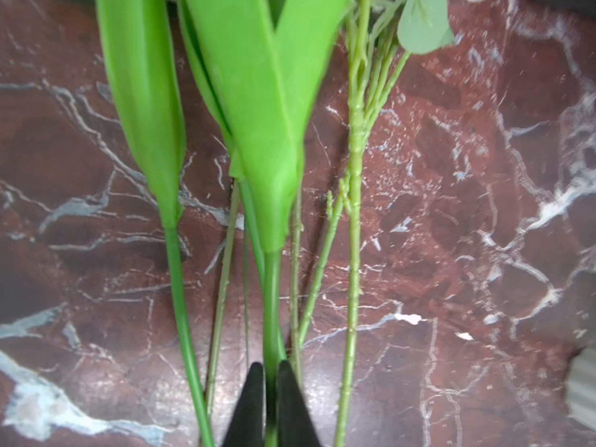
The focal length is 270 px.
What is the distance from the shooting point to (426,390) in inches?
7.64

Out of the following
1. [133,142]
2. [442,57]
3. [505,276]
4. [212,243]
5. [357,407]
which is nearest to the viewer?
[133,142]

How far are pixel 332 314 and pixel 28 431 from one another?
14.9cm

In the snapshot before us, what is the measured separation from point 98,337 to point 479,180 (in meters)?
0.251

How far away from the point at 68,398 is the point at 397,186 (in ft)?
0.659

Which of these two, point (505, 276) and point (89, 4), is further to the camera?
point (505, 276)

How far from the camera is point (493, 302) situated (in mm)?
219

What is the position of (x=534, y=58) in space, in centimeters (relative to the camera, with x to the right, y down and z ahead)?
(18.4, -12.2, 23.1)

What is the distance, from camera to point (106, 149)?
11.2 cm

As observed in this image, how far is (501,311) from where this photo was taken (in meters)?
0.223

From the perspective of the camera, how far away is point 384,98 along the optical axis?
0.507 ft

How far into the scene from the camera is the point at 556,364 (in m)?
0.254

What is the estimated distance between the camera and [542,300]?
9.59 inches

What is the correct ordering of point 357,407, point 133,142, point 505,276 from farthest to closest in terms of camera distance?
point 505,276, point 357,407, point 133,142

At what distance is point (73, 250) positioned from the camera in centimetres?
10.8

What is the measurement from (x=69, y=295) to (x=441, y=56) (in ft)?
0.823

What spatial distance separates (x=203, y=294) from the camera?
131 mm

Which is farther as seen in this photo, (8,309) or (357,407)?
(357,407)

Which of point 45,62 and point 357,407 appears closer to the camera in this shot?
point 45,62

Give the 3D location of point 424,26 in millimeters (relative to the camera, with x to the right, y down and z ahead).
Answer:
(59, -88, 135)

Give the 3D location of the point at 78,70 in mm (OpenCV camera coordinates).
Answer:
(-96, -62, 106)

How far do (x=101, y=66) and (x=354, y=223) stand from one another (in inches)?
5.12

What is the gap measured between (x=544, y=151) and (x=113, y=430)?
33.9 centimetres
